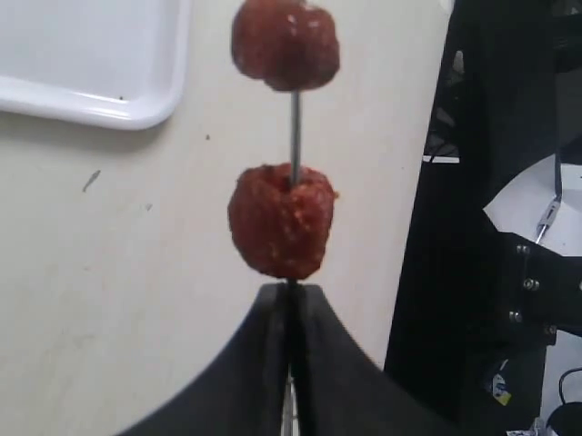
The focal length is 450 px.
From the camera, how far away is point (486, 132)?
0.456 meters

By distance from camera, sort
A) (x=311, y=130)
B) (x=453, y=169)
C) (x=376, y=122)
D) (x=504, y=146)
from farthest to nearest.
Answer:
(x=453, y=169), (x=504, y=146), (x=376, y=122), (x=311, y=130)

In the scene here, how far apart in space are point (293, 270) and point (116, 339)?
0.171 m

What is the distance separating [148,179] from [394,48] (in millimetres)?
216

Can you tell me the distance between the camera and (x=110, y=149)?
9.59 inches

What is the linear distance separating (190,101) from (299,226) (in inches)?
7.51

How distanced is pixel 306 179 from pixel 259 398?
5.0 centimetres

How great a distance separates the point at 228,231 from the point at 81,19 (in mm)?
141

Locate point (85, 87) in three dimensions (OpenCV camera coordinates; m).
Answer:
(-0.108, -0.058, 0.241)

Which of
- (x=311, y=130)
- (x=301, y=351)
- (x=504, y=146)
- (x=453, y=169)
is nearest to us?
(x=301, y=351)

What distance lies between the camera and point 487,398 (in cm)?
44.1

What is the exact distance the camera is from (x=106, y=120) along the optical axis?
236 millimetres

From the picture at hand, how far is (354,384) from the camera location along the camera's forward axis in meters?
0.072

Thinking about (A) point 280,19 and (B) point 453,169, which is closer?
(A) point 280,19

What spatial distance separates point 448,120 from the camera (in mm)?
494

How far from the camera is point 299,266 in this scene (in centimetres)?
10.0

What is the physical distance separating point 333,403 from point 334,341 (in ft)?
0.068

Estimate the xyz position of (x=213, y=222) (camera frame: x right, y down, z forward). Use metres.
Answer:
(-0.045, 0.015, 0.265)

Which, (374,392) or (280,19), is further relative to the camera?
(280,19)

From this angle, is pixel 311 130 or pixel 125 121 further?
pixel 311 130

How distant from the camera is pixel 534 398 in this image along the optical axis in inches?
18.43

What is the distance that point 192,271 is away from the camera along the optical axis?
25.6cm

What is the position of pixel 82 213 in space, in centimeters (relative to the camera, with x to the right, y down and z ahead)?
(-10.7, 0.9, 23.3)
